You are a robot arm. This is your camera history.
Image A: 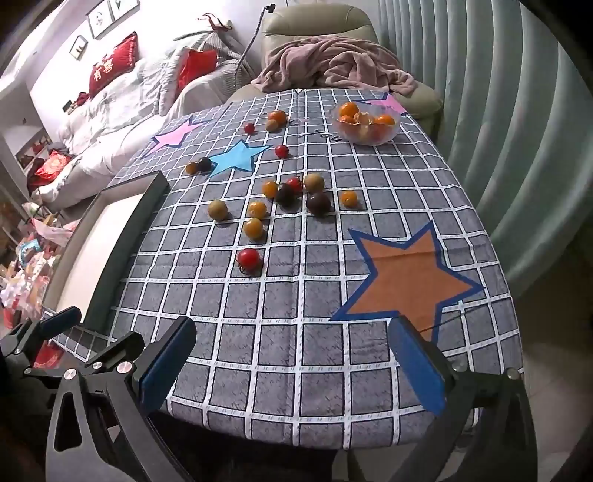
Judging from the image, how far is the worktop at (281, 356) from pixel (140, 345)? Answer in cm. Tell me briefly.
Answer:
Looks like 11.4 cm.
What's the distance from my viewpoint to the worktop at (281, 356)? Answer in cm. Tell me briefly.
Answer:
The worktop at (281, 356) sits about 17.8 cm away.
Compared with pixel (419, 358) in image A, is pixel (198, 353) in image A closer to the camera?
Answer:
No
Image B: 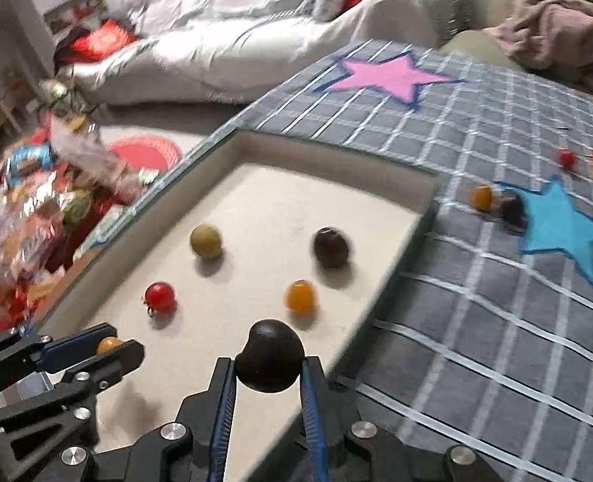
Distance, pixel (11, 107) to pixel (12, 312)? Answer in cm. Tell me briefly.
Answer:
It's about 497.4 cm.
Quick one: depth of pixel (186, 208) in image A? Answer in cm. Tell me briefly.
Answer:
The camera is 31.2 cm from pixel (186, 208) in image A.
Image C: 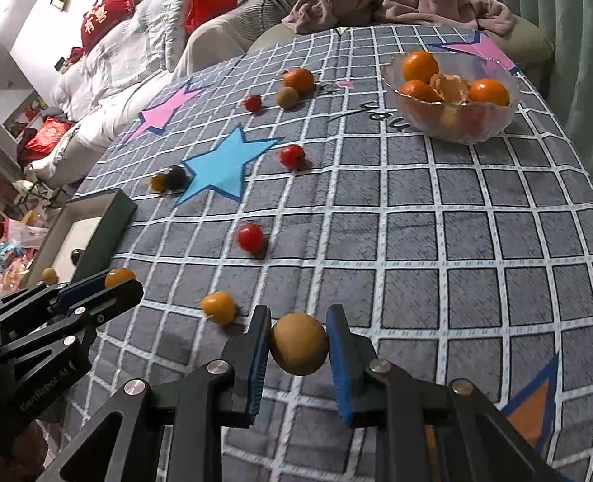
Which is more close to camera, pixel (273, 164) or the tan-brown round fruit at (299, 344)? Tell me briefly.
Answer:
Pretty sure it's the tan-brown round fruit at (299, 344).
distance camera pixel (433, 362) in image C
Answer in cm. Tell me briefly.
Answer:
Pixel (433, 362) in image C sits about 12.5 cm away.
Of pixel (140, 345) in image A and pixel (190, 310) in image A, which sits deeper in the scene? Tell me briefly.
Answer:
Farther: pixel (190, 310) in image A
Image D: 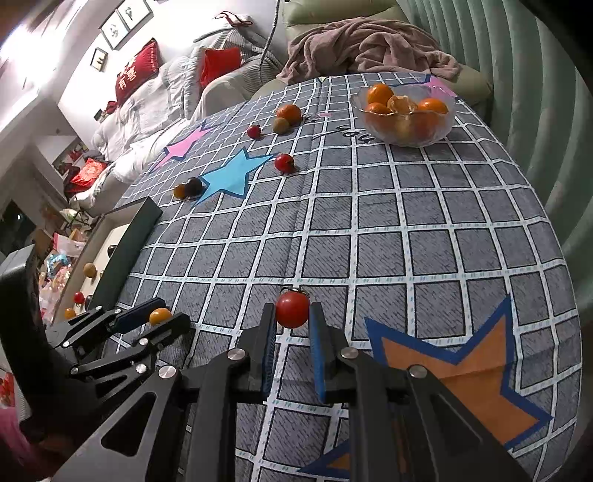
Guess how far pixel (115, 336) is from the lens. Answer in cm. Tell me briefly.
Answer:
Approximately 19.6 cm.
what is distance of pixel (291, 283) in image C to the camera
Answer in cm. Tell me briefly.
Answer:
Close to 17.9 cm.
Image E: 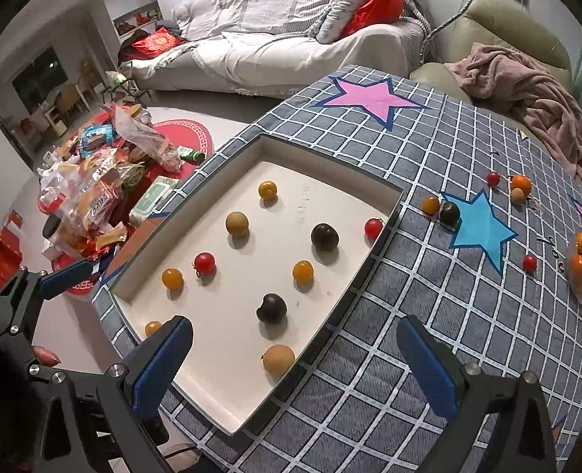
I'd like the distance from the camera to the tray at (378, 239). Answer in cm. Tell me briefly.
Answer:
Close to 23.6 cm.
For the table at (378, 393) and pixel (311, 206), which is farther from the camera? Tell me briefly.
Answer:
Pixel (311, 206) lies farther out.
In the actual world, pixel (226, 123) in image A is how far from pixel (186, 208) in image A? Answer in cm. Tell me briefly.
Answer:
It's about 31.8 cm.
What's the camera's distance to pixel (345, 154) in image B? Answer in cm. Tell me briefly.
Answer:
Somewhere near 27.6 cm.
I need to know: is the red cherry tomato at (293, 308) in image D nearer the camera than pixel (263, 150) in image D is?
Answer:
Yes
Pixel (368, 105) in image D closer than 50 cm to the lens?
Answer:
Yes
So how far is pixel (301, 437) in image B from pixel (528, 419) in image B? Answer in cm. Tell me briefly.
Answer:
That's roughly 13.9 cm.
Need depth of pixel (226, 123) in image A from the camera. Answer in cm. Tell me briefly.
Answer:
Its depth is about 49.4 cm.
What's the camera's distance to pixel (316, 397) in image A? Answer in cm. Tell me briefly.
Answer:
The depth is 15.3 cm.
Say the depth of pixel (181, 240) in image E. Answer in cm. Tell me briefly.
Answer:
About 28.0 cm from the camera.
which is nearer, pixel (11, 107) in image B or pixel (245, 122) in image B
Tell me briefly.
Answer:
That's pixel (245, 122) in image B.
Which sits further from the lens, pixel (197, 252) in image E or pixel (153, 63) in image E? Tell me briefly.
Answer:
Pixel (153, 63) in image E is further away.
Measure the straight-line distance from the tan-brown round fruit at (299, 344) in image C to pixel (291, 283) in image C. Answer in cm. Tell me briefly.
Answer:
roughly 8.1 cm
